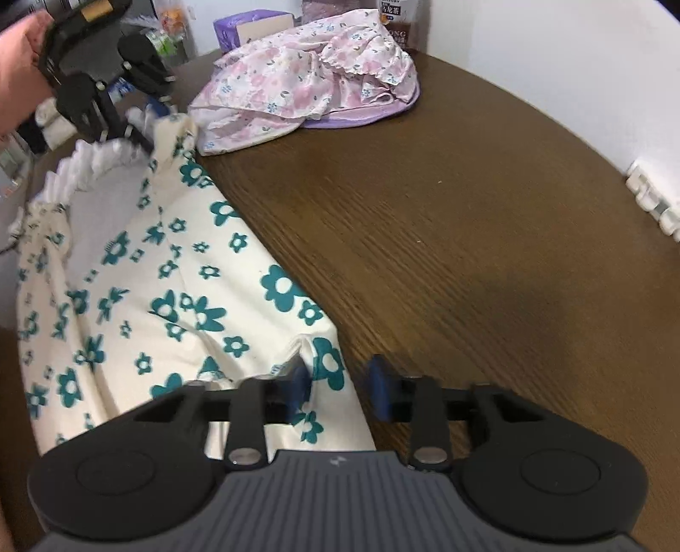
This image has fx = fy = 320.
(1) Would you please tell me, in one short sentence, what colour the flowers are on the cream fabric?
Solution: The flowers are teal green.
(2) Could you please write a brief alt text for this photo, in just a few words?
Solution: Gripper above floral fabrics on a wooden table
(3) please estimate depth for the brown counter at (488,237)
Solution: 211 millimetres
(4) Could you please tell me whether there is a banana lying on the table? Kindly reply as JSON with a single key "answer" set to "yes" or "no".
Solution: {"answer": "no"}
